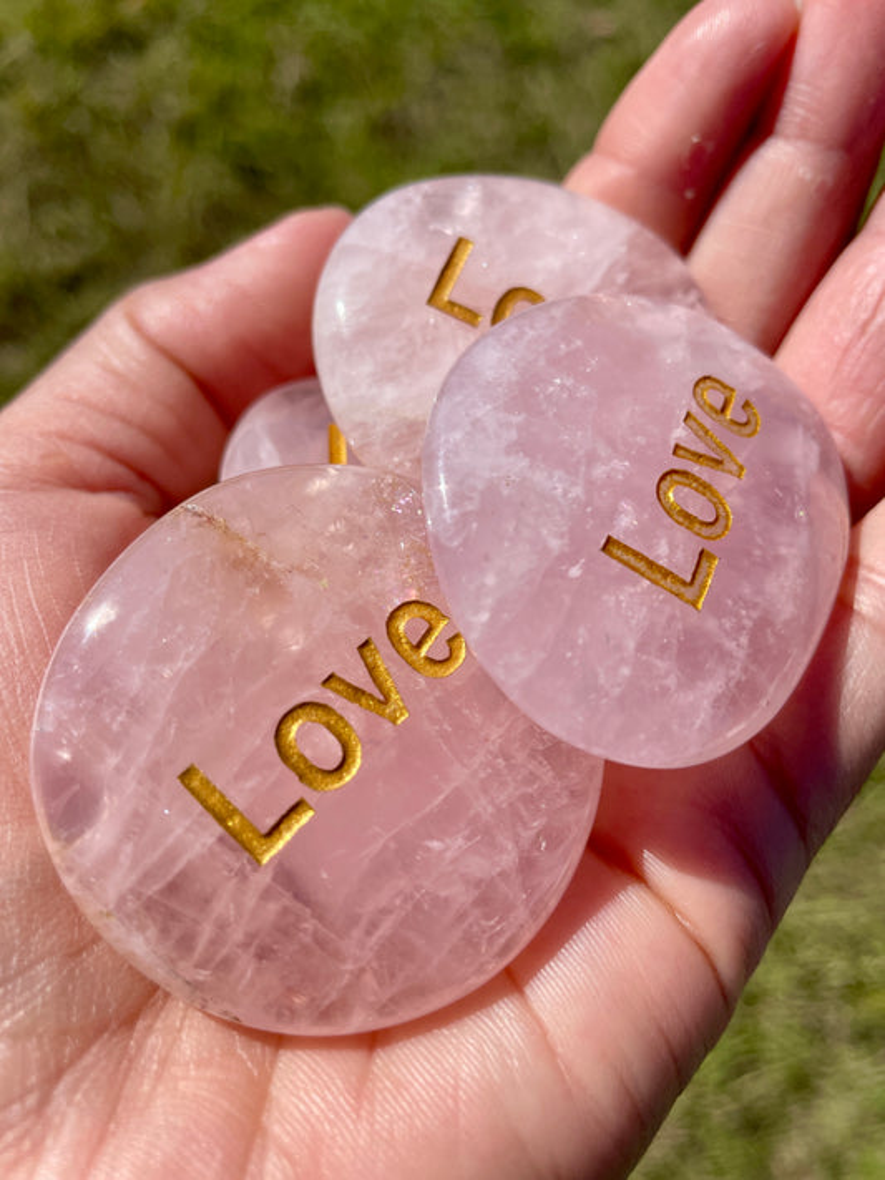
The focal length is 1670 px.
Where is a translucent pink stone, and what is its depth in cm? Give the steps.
Pixel: (218, 711)
Edges: (143, 536), (452, 999)
Span in pixels = sqrt((452 - 143)^2 + (999 - 536)^2) = 557 px
Real span ≈ 4.8 cm
Distance = focal length * real span / span in pixels = 1670 * 4.8 / 557 = 14.4 cm
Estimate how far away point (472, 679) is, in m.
0.15
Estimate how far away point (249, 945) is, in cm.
14.2
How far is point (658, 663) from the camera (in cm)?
14.5
